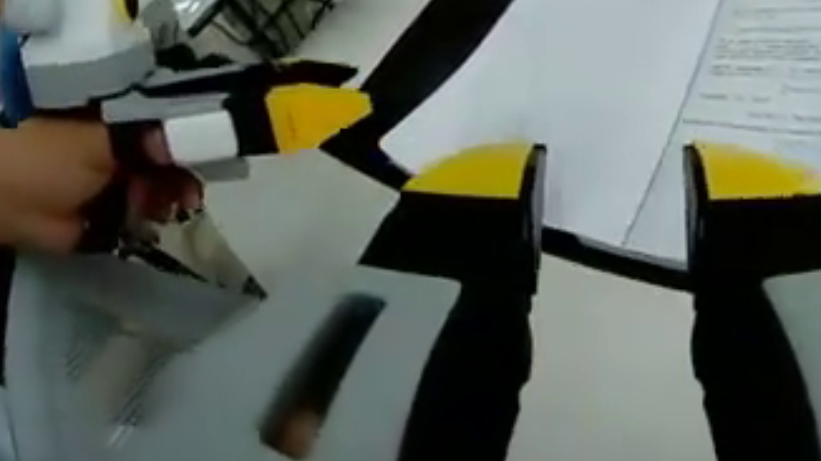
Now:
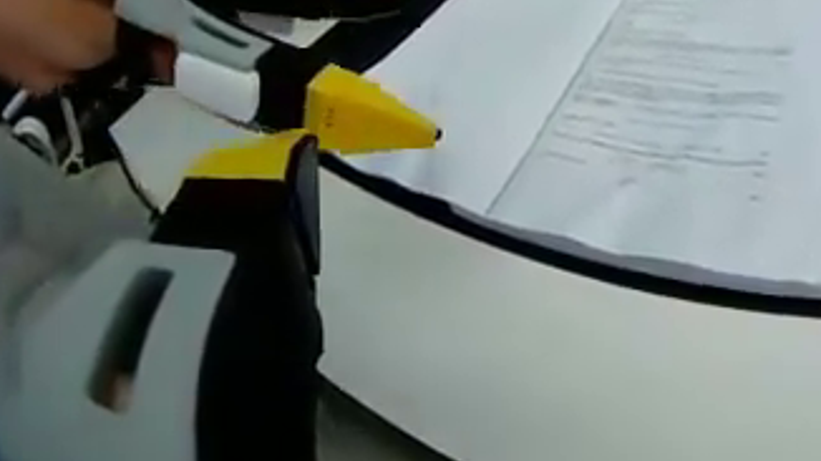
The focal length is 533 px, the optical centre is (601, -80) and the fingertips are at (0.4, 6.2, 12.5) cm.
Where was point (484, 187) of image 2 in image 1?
[618, 207]
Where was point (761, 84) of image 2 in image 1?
out of view
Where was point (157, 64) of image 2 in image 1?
[151, 148]
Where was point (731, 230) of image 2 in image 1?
out of view
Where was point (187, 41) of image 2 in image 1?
[170, 112]
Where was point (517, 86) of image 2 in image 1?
[636, 67]
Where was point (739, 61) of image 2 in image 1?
out of view
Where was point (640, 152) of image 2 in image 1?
[808, 131]
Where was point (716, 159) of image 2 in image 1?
out of view
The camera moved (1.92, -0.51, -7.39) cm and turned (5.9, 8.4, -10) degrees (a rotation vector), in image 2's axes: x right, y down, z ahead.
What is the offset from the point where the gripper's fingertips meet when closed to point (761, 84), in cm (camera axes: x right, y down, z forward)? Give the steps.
Match in image 1: out of view, so can't triangulate
Depth ~ 30.9 cm
Right of the camera ~ 9.9 cm
Down from the camera ~ 10.2 cm
Offset = (right, down, depth) - fingertips = (9.9, 10.2, 30.9) - (0.4, 6.2, 12.5) = (9.5, 4.0, 18.4) cm
Is that point where the fingertips would close? no
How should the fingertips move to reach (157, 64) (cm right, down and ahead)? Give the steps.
Match in image 1: (151, 148)
Lens distortion: too large to triangulate
Depth ~ 13.8 cm
Right of the camera ~ -16.2 cm
Down from the camera ~ 5.2 cm
Offset = (right, down, depth) - fingertips = (-16.2, 5.2, 13.8) - (0.4, 6.2, 12.5) = (-16.6, -1.0, 1.3) cm
Is that point where the fingertips would close? no
